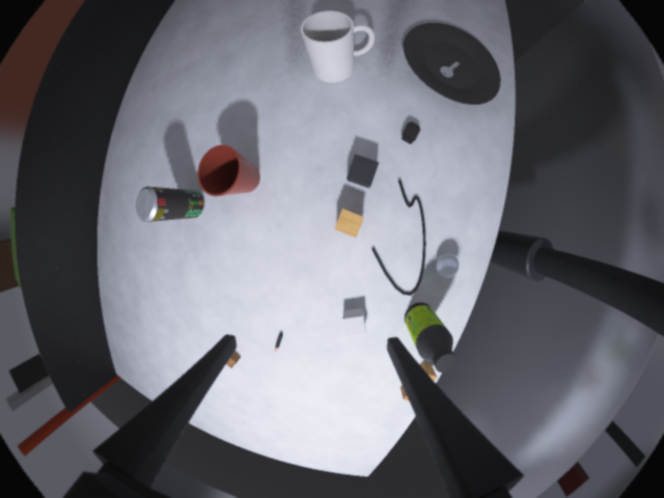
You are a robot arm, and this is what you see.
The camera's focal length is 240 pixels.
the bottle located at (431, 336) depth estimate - 28.2cm
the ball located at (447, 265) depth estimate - 33.7cm
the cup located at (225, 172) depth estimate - 34.8cm
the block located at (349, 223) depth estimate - 33.5cm
